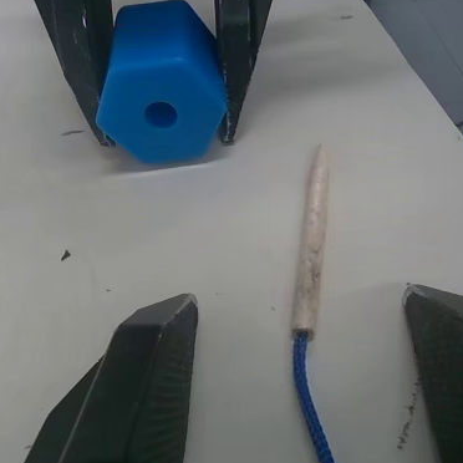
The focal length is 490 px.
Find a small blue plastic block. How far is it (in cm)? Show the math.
Pixel: (162, 100)
Edge pixels: (161, 1), (161, 162)
Size in the image = 162 - 1 = 161 px
True size ≈ 3.9 cm
Depth = focal length · true size / size in the image = 490 · 3.9 / 161 = 11.9 cm
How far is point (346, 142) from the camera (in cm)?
13.0
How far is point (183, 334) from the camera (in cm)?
8.1
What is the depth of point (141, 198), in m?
0.124
